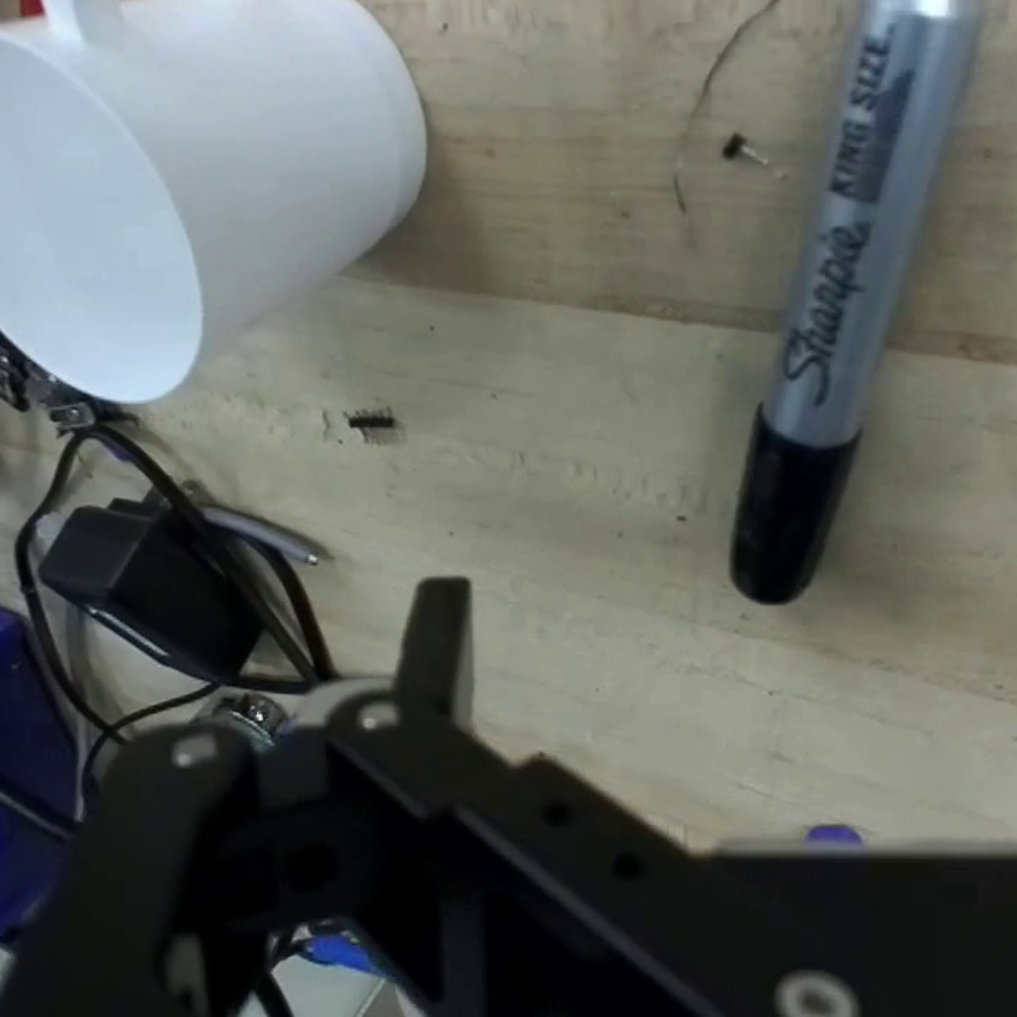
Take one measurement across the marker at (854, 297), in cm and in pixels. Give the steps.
Actual size ~ 2.1 cm
Opposite edges: (794, 282), (896, 309)
Size in pixels = sqrt((896 - 794)**2 + (309 - 282)**2) = 106 px
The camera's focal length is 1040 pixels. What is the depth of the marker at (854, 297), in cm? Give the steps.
Distance = focal length * actual size / size in pixels = 1040 * 2.1 / 106 = 20.6 cm
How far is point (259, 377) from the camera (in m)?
0.32
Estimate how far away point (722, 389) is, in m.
0.25
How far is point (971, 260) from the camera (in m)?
0.21
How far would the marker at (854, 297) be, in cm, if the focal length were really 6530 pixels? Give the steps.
Distance = focal length * actual size / size in pixels = 6530 * 2.1 / 106 = 129.4 cm
